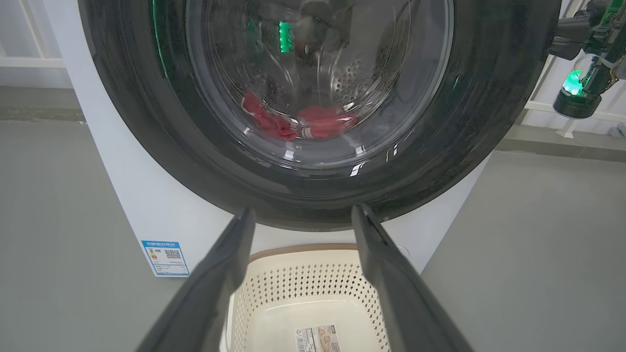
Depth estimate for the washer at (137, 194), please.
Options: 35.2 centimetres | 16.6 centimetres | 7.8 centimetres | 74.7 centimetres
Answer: 35.2 centimetres
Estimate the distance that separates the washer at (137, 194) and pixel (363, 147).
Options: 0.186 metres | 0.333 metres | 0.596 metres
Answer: 0.333 metres
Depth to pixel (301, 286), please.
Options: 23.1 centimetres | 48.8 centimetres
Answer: 48.8 centimetres
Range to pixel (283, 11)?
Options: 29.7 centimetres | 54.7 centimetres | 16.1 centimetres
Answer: 29.7 centimetres
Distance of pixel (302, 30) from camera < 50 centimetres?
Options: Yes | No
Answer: Yes
